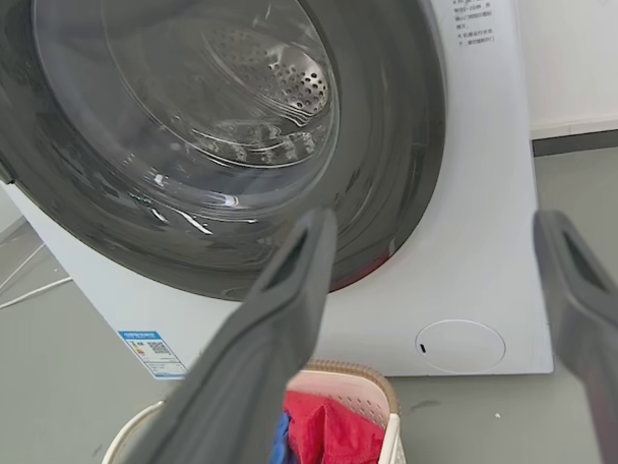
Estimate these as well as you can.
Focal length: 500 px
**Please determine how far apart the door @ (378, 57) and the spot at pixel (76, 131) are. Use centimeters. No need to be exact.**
36 centimeters.

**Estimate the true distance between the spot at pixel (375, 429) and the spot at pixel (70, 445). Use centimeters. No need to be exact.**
54 centimeters.

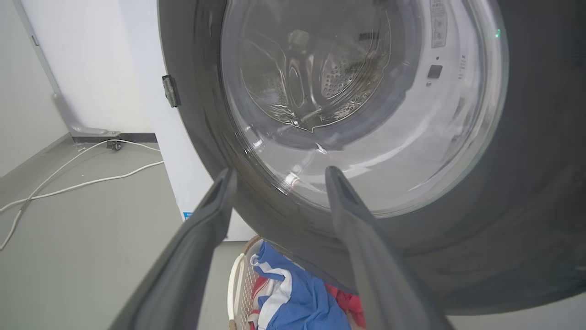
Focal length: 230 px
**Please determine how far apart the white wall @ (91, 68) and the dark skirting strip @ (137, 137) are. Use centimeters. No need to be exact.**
33 centimeters.

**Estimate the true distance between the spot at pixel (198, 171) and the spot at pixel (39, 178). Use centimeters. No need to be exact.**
87 centimeters.

